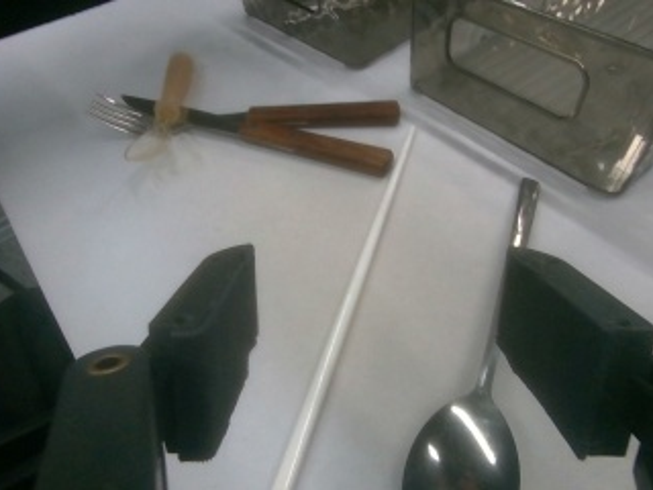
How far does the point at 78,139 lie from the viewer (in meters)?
0.303

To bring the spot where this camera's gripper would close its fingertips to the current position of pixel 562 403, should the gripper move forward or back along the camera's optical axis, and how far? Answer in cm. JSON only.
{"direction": "back", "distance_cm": 3.5}

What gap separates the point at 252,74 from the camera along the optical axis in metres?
0.333

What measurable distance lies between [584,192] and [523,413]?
0.415 ft

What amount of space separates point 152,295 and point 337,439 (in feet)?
0.373

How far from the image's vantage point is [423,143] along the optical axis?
0.871 ft

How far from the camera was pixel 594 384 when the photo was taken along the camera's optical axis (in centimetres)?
6.9

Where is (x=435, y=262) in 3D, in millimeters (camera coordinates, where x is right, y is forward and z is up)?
(53, 212, -8)

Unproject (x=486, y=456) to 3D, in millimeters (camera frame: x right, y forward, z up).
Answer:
(53, 145, -70)

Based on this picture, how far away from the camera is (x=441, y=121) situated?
0.905 ft

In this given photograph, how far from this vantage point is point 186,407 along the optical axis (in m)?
0.070

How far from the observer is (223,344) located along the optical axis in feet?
0.248

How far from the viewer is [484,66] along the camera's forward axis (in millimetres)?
281

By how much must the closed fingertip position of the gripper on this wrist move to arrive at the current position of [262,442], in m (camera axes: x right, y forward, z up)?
(-0.036, 0.057, -0.069)

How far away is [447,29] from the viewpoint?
242 mm

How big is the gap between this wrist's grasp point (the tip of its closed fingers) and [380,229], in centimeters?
11.8

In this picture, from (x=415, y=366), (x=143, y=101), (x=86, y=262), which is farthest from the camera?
(x=143, y=101)

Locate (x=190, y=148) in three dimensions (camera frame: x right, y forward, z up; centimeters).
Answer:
(-8.6, 28.5, 6.2)

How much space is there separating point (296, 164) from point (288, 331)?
11.0cm

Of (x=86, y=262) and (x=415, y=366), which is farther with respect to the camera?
(x=86, y=262)

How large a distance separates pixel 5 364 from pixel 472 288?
28.2 centimetres

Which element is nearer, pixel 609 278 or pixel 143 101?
pixel 609 278

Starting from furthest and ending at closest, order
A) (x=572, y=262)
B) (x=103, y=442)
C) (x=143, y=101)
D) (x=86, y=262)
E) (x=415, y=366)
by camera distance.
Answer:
(x=143, y=101), (x=86, y=262), (x=572, y=262), (x=415, y=366), (x=103, y=442)

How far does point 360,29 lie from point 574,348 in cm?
28.0

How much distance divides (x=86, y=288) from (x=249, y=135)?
0.410 ft

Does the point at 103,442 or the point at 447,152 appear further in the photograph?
the point at 447,152

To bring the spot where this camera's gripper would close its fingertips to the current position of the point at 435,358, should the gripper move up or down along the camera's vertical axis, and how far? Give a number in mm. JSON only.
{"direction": "down", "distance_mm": 40}
